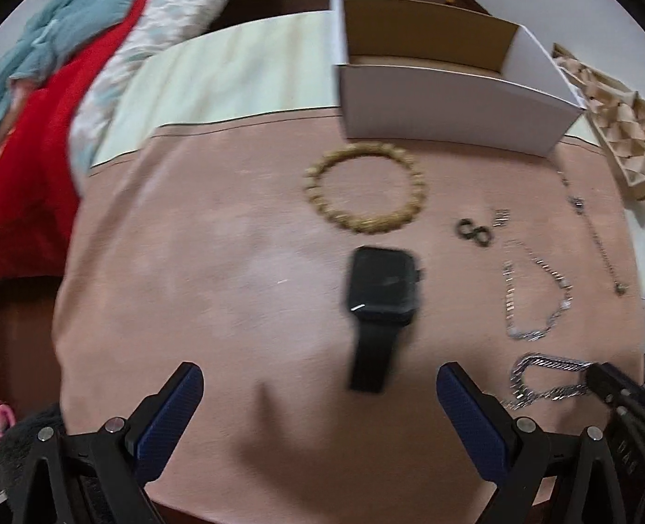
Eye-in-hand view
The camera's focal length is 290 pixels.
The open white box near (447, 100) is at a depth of 5.9 inches.
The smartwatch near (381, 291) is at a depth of 4.8 inches.
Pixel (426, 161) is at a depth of 7.4 inches.
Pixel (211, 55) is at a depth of 10.1 inches.
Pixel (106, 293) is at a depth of 7.3 inches.
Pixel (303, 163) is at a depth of 7.8 inches.
